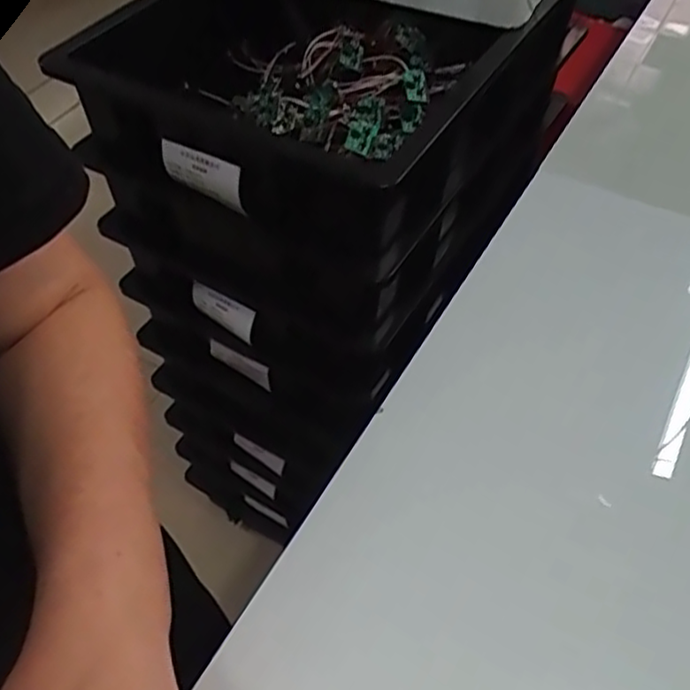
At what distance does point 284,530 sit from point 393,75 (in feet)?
2.175

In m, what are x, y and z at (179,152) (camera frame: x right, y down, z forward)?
(-0.125, -0.145, 0.516)

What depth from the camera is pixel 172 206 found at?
58.8 centimetres

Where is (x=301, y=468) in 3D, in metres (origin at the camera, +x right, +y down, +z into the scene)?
(-0.051, 0.143, 0.797)

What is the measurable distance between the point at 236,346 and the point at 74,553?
463 millimetres

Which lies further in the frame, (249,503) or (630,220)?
(249,503)

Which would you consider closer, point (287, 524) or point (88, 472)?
point (88, 472)

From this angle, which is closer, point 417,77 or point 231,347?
point 417,77

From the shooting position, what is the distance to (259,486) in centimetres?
90.3

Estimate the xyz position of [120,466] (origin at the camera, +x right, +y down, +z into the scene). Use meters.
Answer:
(-0.088, 0.048, 0.266)

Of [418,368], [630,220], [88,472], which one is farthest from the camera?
[418,368]

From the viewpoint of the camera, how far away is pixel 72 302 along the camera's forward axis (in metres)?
0.329

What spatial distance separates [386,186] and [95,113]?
273 millimetres

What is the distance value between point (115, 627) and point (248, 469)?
69.9cm

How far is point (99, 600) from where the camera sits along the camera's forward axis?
20.5cm

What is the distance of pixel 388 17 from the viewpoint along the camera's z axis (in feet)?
2.080

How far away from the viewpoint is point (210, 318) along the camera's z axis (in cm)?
68.0

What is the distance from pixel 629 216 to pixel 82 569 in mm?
347

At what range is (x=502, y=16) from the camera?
549mm

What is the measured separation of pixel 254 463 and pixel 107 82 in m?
0.499

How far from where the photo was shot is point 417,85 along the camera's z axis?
21.55 inches

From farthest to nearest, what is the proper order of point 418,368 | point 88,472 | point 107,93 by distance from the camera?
point 418,368, point 107,93, point 88,472

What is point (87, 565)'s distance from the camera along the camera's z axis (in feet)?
0.712
